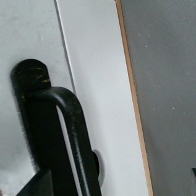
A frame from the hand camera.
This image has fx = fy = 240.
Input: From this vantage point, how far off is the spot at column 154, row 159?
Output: 31.1 cm.
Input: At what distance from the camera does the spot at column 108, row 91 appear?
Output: 24.7 cm.
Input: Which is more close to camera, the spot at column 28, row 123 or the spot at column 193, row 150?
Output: The spot at column 28, row 123.
